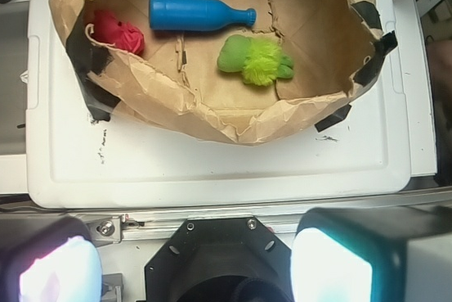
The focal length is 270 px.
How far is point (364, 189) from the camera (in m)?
0.28
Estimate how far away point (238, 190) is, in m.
0.28
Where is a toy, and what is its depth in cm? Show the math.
Pixel: (258, 56)
Edge pixels: (218, 57), (292, 64)
Span in the image = √((292 - 218)² + (64 - 57)²) = 74 px
True span ≈ 7.5 cm
Distance from the camera = focal length × true span / span in the image = 270 × 7.5 / 74 = 27.4 cm
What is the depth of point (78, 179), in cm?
28.6
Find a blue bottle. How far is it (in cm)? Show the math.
Pixel: (171, 11)
Edge pixels: (150, 11), (255, 16)
Span in the image = √((255 - 150)² + (16 - 11)²) = 105 px
True span ≈ 11.0 cm
Distance from the camera = focal length × true span / span in the image = 270 × 11.0 / 105 = 28.3 cm
